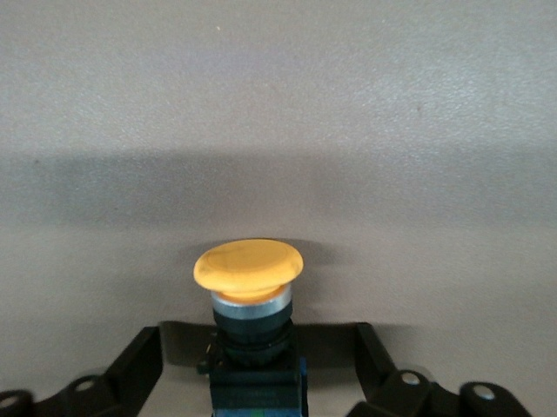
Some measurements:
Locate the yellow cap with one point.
(248, 266)
